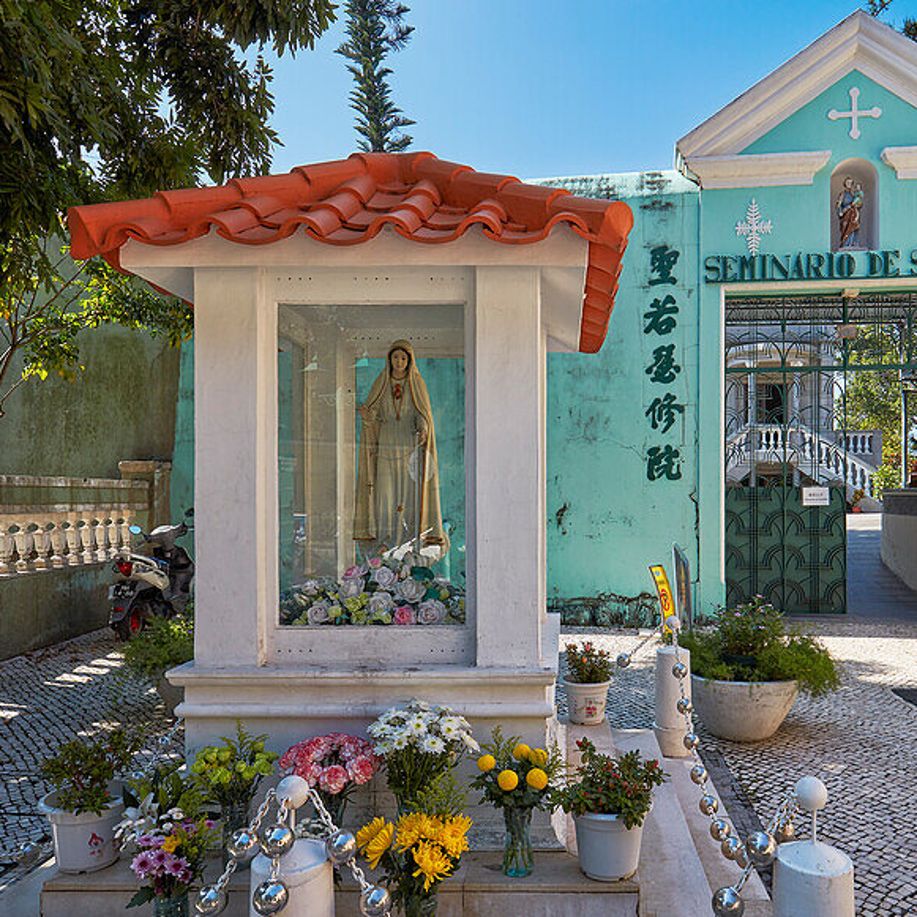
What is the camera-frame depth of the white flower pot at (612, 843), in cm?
301.8
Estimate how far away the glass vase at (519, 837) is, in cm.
306.4
